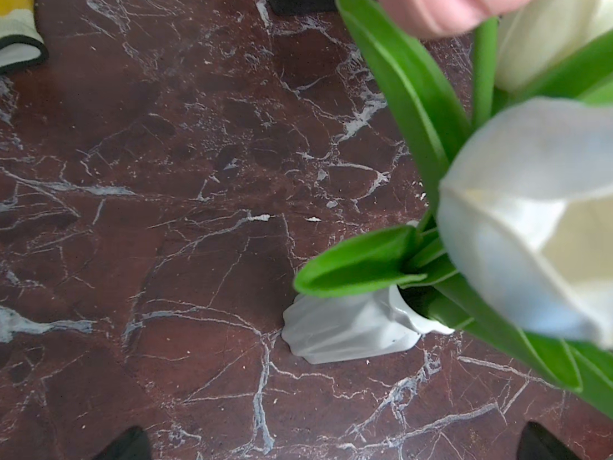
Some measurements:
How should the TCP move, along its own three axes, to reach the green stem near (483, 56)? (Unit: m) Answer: Right 0.033 m, up 0.082 m and forward 0.027 m.
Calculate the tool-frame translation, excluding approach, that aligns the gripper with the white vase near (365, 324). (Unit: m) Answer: Right 0.017 m and down 0.044 m.
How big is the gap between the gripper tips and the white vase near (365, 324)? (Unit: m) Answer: 0.103 m.
